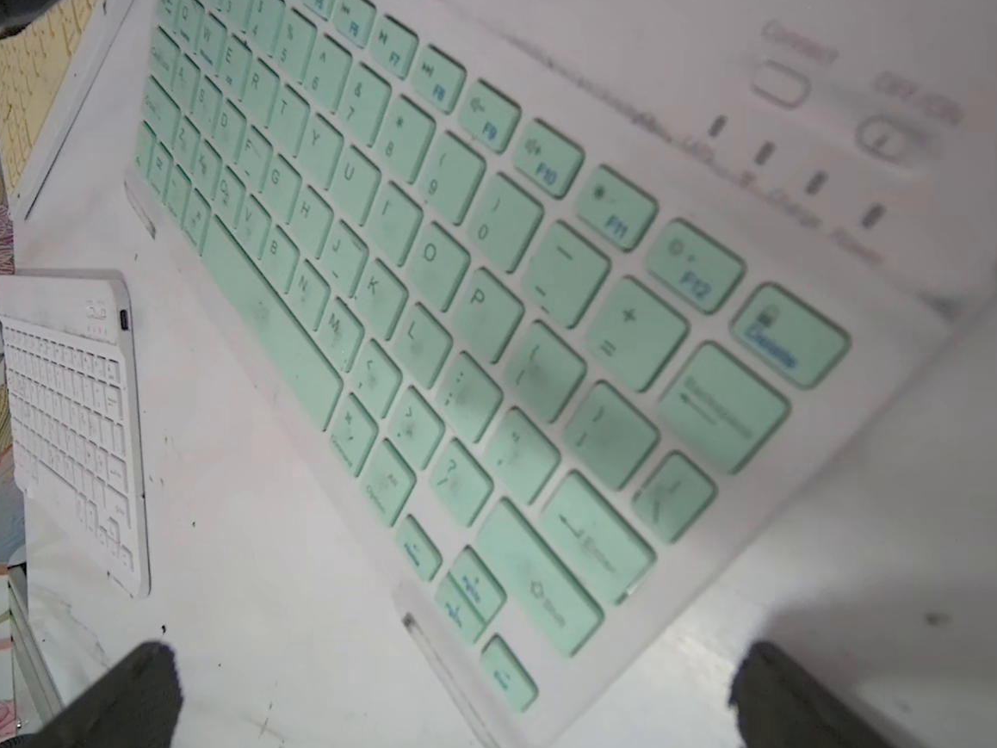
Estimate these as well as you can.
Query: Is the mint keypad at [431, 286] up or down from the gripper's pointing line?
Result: up
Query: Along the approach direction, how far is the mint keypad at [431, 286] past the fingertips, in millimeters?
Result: 65
